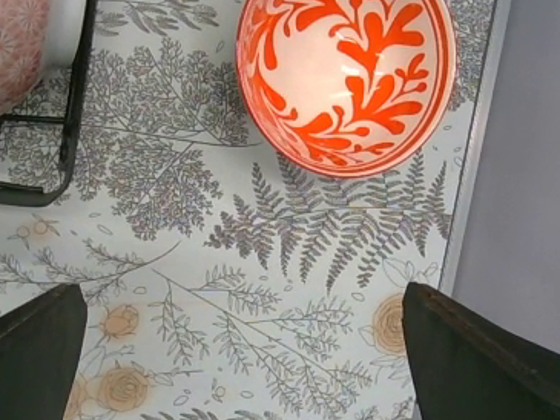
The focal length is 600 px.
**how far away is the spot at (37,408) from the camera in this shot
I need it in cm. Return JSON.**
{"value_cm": 11.4}

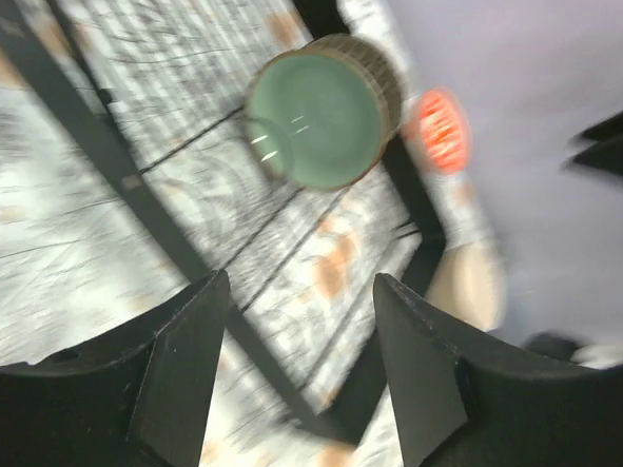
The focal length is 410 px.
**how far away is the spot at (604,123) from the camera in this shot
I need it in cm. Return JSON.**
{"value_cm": 46.6}

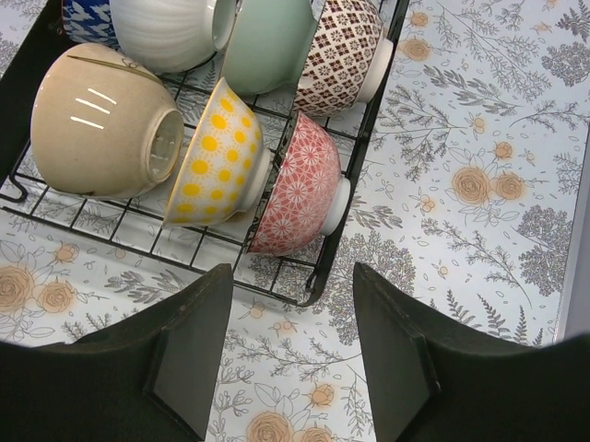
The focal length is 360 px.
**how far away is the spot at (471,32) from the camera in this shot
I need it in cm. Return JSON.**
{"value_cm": 40.1}

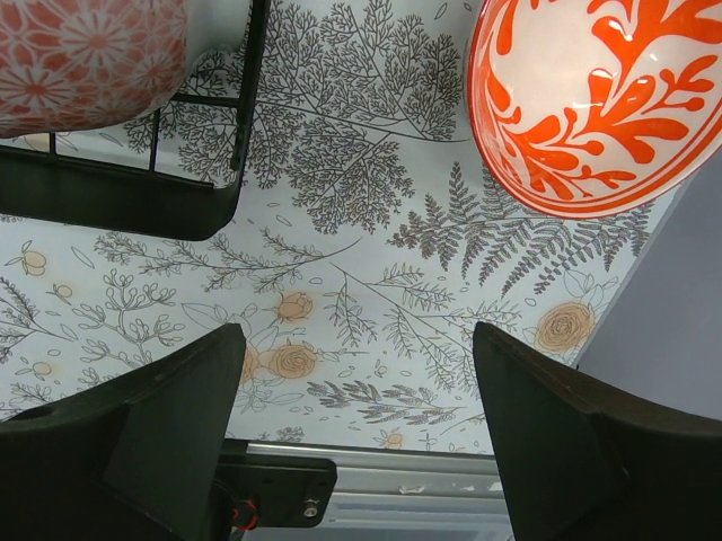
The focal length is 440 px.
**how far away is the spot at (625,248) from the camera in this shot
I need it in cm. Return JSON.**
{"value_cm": 26.3}

